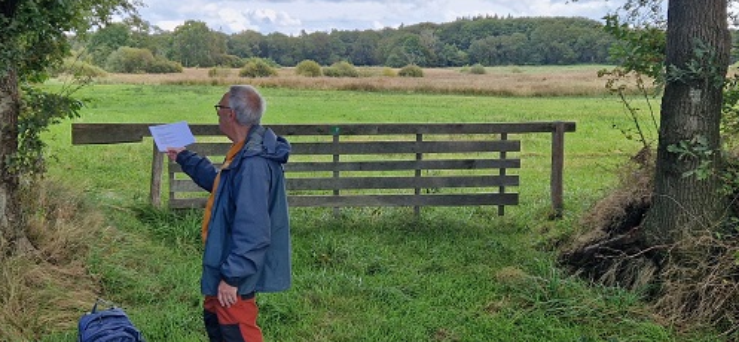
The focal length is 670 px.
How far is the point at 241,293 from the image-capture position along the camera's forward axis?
11.6ft

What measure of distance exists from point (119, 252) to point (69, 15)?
7.41 feet

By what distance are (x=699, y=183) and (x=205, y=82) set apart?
131 ft

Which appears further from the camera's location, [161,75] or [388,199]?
[161,75]

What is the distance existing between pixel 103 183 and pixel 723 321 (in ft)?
28.8

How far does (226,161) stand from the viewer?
3.69 metres

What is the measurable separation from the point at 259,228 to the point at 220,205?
0.95 ft

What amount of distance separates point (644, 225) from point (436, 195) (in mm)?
2902

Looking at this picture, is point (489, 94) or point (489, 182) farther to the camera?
point (489, 94)

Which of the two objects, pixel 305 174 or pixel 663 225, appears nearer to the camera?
pixel 663 225

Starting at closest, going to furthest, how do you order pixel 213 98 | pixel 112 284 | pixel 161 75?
pixel 112 284
pixel 213 98
pixel 161 75

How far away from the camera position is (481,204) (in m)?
8.66

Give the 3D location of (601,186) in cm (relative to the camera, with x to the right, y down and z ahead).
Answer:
(377, 26, 1140)

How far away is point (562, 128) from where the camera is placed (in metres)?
9.25

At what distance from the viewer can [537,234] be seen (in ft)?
26.8

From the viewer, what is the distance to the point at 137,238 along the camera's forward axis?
6899 mm

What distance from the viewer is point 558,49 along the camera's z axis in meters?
61.4

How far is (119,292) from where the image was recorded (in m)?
5.52

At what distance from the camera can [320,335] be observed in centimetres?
480

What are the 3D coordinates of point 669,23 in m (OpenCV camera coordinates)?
(2.48, -1.23, 5.83)

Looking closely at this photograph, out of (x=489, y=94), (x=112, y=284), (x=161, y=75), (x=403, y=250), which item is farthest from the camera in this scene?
(x=161, y=75)

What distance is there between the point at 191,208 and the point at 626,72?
496 centimetres

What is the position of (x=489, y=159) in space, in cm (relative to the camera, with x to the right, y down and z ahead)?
(154, -14, 889)
